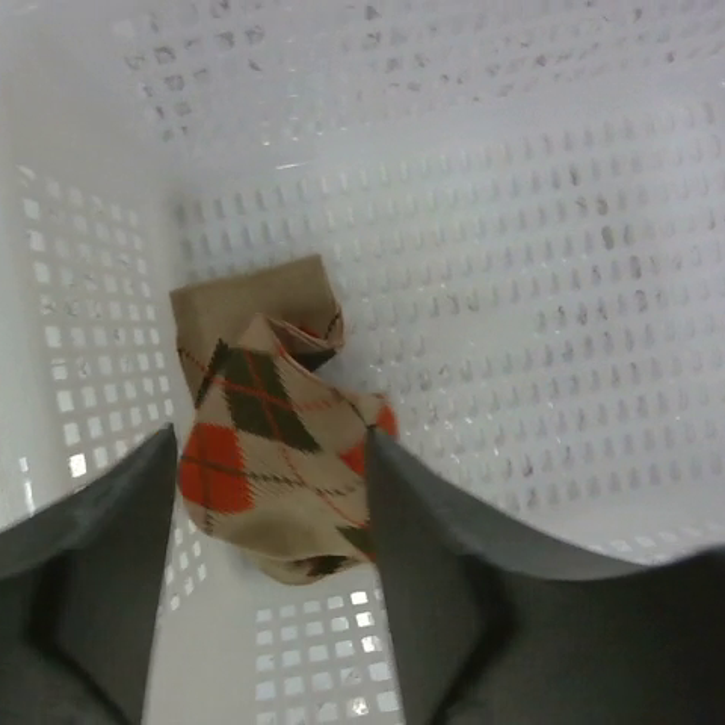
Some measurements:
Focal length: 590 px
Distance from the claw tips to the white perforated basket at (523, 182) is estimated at 20 centimetres.
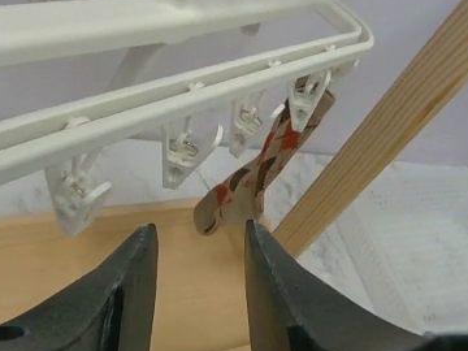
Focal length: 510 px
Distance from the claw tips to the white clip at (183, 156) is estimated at 13 centimetres.
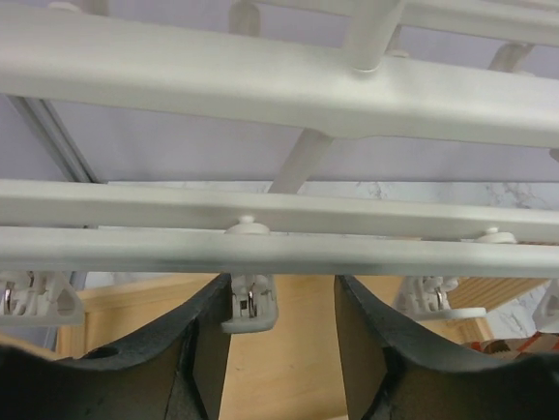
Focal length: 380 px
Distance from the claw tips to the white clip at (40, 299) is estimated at 8 centimetres.
